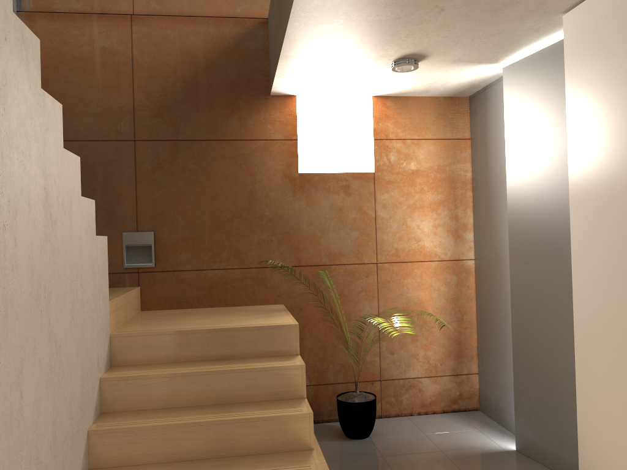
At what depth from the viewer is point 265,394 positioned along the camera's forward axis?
2.87 metres

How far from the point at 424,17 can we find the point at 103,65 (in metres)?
2.43

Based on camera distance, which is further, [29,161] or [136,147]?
[136,147]

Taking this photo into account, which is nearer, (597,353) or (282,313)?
(597,353)

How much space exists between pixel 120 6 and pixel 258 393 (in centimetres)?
307

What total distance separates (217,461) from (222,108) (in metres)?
2.55

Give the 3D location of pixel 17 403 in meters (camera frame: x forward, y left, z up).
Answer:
(1.72, 0.94, -0.53)

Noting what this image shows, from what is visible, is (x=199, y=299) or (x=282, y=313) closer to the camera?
(x=282, y=313)

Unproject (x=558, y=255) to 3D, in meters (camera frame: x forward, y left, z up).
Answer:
(3.13, -1.41, -0.12)

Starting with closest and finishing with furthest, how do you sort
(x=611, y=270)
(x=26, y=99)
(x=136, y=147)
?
1. (x=26, y=99)
2. (x=611, y=270)
3. (x=136, y=147)

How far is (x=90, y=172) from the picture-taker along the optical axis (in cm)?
395

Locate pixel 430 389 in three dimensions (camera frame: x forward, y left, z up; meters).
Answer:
(4.30, -0.92, -1.22)

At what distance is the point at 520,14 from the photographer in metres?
2.77

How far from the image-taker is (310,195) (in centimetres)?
418

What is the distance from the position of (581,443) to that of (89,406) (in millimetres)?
2407

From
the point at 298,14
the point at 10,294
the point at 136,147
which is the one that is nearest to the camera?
the point at 10,294

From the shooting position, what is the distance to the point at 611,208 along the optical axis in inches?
96.5

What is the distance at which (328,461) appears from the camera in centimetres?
346

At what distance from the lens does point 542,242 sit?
10.7 feet

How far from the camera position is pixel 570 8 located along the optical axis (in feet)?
8.89

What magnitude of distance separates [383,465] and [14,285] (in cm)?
250

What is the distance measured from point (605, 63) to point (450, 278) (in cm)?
220

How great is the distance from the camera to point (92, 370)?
261 centimetres
